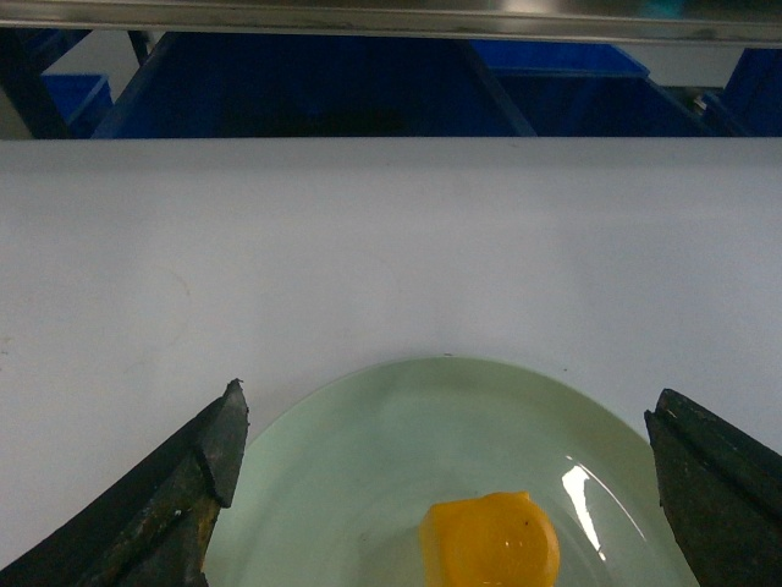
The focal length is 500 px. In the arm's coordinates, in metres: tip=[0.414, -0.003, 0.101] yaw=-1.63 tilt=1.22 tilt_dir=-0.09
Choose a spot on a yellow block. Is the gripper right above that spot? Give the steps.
Yellow block: pixel (489, 557)
Going straight down, the gripper lands at: (411, 536)
Offset right in the image ≈ 0.015 m
Offset up in the image ≈ -0.017 m
Image right, in the arm's axes = (cos(yaw), sin(yaw)) = (cos(-1.63), sin(-1.63)) = (-0.059, -0.998)
Image up, in the arm's axes = (-sin(yaw), cos(yaw)) = (0.998, -0.059)
Move = offset right · image right + offset up · image up = 0.015 · (-0.059, -0.998) + (-0.017) · (0.998, -0.059) = (-0.018, -0.014) m
Goal = tip + move = (0.414, -0.003) + (-0.018, -0.014) = (0.396, -0.017) m
Length of the move = √((-0.018)² + (-0.014)²) = 0.023 m
Lined up (within 0.02 m)? 0.023 ≥ 0.02, so no
